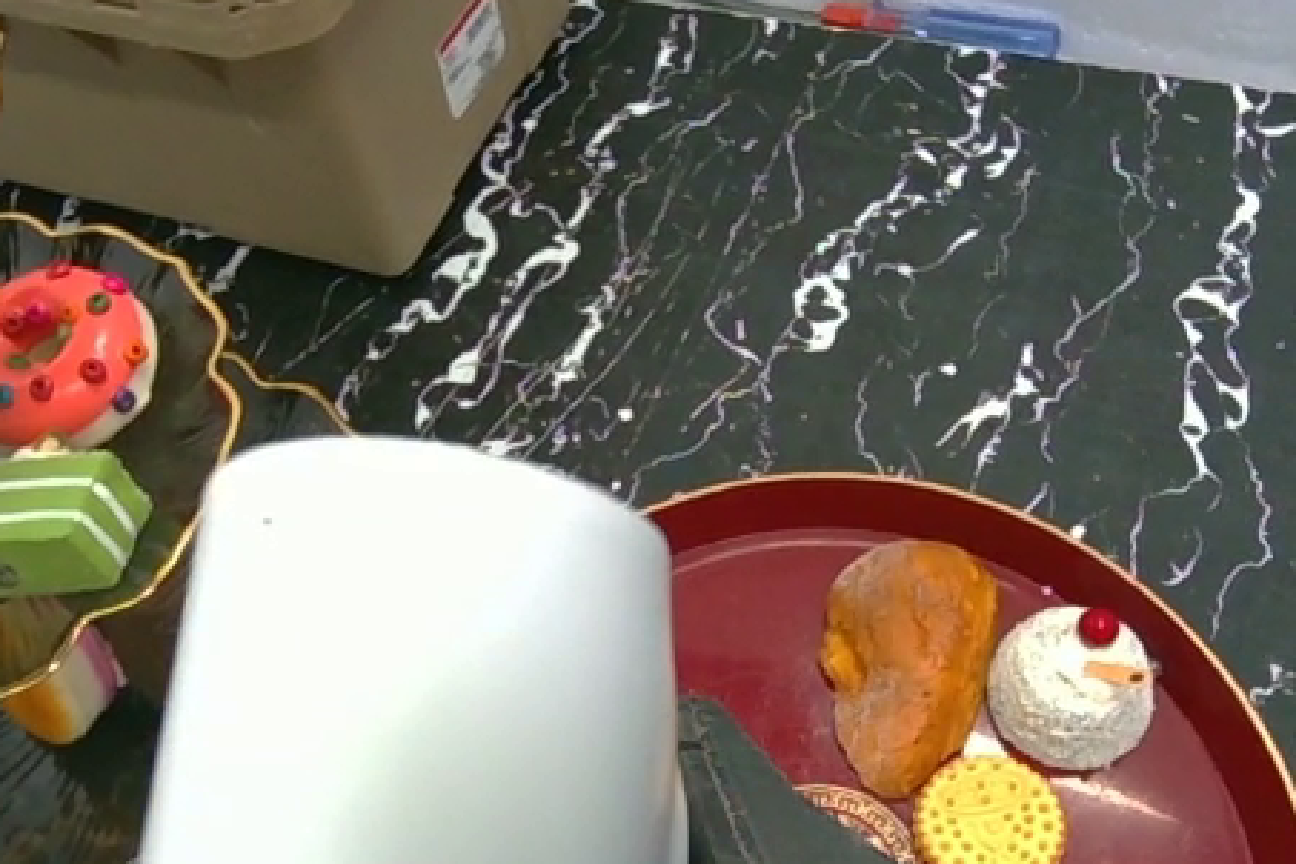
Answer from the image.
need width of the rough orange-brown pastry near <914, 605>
about 0.056 m
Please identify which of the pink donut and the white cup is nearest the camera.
the white cup
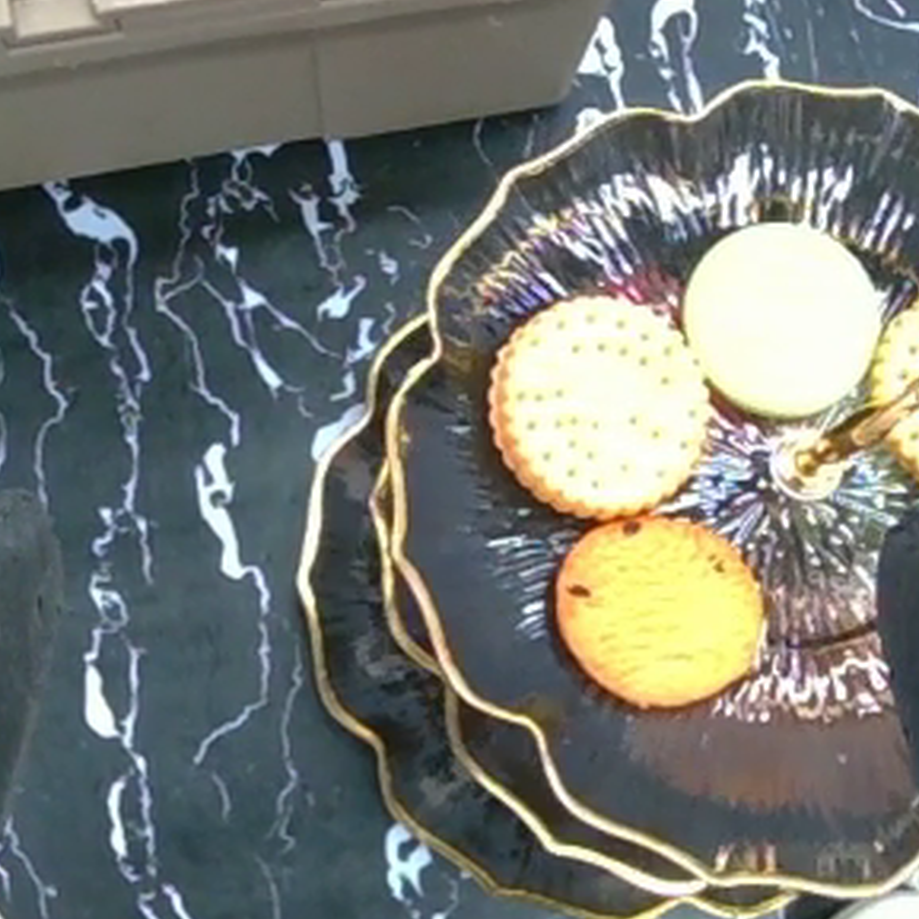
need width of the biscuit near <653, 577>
about 0.044 m
